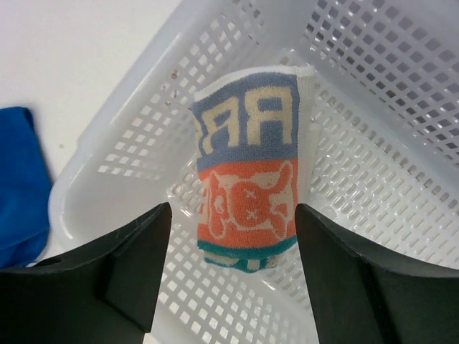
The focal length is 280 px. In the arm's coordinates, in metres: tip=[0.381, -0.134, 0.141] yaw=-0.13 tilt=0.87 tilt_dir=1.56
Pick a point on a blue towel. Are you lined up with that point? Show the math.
Blue towel: pixel (24, 179)
Where the gripper would land if lowered vertically: (243, 200)
Error right in the picture ≈ -0.233 m
Error up in the picture ≈ 0.014 m
Picture right, in the arm's axes = (cos(yaw), sin(yaw)) = (cos(-0.13), sin(-0.13)) = (0.992, -0.130)
Picture up, in the arm's axes = (-sin(yaw), cos(yaw)) = (0.130, 0.992)
Move = error right × picture right + error up × picture up = -0.233 × (0.992, -0.130) + 0.014 × (0.130, 0.992) = (-0.229, 0.044) m
Target = tip + move = (0.381, -0.134) + (-0.229, 0.044) = (0.152, -0.090) m
Distance to move = √((-0.229)² + 0.044²) = 0.233 m
Lined up (within 0.02 m)? 0.233 ≥ 0.02, so no
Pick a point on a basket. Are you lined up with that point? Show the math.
Basket: pixel (383, 55)
Where the gripper would land if lowered vertically: (243, 200)
Error right in the picture ≈ 0.099 m
Error up in the picture ≈ 0.104 m
Picture right, in the arm's axes = (cos(yaw), sin(yaw)) = (cos(-0.13), sin(-0.13)) = (0.992, -0.130)
Picture up, in the arm's axes = (-sin(yaw), cos(yaw)) = (0.130, 0.992)
Move = error right × picture right + error up × picture up = 0.099 × (0.992, -0.130) + 0.104 × (0.130, 0.992) = (0.112, 0.090) m
Target = tip + move = (0.381, -0.134) + (0.112, 0.090) = (0.493, -0.044) m
Distance to move = √(0.112² + 0.090²) = 0.144 m
Lined up (within 0.02 m)? 0.144 ≥ 0.02, so no
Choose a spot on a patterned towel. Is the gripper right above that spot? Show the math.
Patterned towel: pixel (251, 114)
Where the gripper would land if lowered vertically: (243, 200)
Error right in the picture ≈ 0.005 m
Error up in the picture ≈ 0.061 m
Picture right, in the arm's axes = (cos(yaw), sin(yaw)) = (cos(-0.13), sin(-0.13)) = (0.992, -0.130)
Picture up, in the arm's axes = (-sin(yaw), cos(yaw)) = (0.130, 0.992)
Move = error right × picture right + error up × picture up = 0.005 × (0.992, -0.130) + 0.061 × (0.130, 0.992) = (0.013, 0.060) m
Target = tip + move = (0.381, -0.134) + (0.013, 0.060) = (0.394, -0.074) m
Distance to move = √(0.013² + 0.060²) = 0.061 m
Lined up (within 0.02 m)? 0.061 ≥ 0.02, so no
